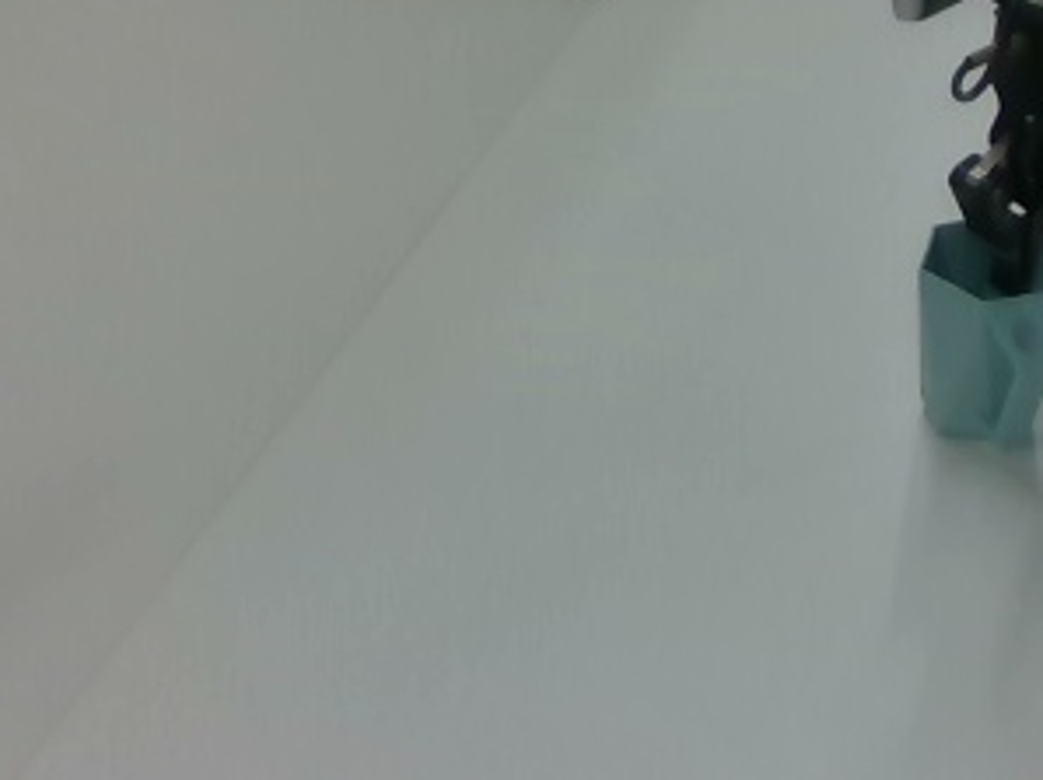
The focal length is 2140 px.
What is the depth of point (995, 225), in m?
1.14
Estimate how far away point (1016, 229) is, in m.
1.15
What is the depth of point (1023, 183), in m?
1.15
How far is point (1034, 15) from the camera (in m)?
1.09
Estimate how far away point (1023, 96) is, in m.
1.10
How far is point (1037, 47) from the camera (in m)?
1.08
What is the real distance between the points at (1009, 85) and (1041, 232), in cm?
11.5
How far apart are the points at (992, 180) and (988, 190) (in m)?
0.006
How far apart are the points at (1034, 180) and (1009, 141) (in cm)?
3.7
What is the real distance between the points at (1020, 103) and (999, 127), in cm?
2.0
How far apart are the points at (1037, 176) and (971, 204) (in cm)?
3.8
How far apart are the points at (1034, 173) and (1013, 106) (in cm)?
4.5
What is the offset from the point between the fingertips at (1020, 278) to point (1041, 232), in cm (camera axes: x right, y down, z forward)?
0.9, -2.4, -1.4
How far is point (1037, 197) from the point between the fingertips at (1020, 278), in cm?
7.3
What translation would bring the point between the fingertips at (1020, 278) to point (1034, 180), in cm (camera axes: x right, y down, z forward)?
-0.6, -4.7, -6.4
